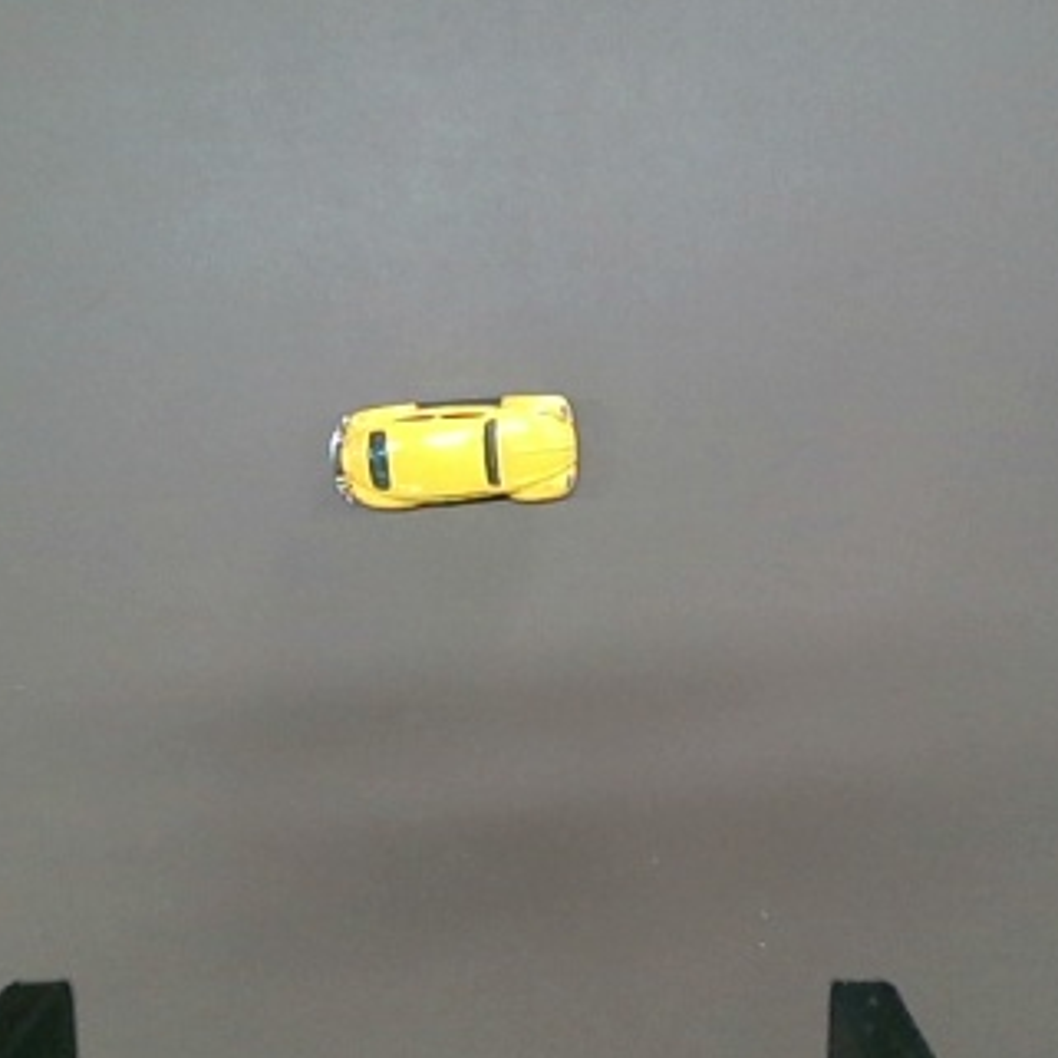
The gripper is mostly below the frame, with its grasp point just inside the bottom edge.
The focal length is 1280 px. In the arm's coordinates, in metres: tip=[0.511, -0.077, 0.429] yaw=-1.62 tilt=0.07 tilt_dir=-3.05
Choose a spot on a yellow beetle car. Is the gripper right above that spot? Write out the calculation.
Yellow beetle car: pixel (509, 446)
Going straight down, the gripper lands at: (506, 515)
Gap right in the picture ≈ 0.002 m
Gap up in the picture ≈ 0.034 m
Picture right, in the arm's axes = (cos(yaw), sin(yaw)) = (cos(-1.62), sin(-1.62)) = (-0.049, -0.999)
Picture up, in the arm's axes = (-sin(yaw), cos(yaw)) = (0.999, -0.049)
Move = gap right × picture right + gap up × picture up = 0.002 × (-0.049, -0.999) + 0.034 × (0.999, -0.049) = (0.034, -0.004) m
New position = tip + move = (0.511, -0.077) + (0.034, -0.004) = (0.545, -0.081) m
Distance to move = √(0.034² + (-0.004)²) = 0.034 m
Lined up (within 0.02 m)? 0.034 ≥ 0.02, so no
